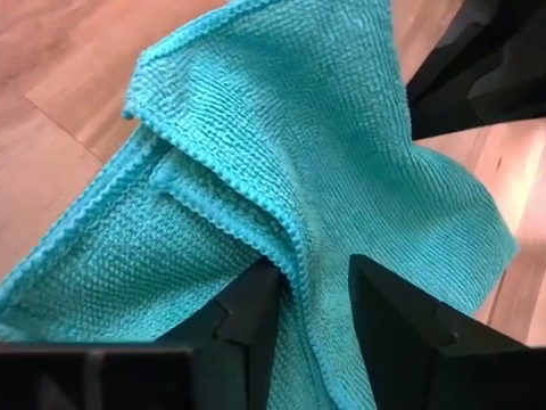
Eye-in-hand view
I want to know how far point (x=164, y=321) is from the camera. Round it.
Looks like 10 cm.
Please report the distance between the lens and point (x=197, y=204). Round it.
Point (x=197, y=204) sits about 10 cm away.
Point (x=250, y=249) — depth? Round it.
Around 11 cm.
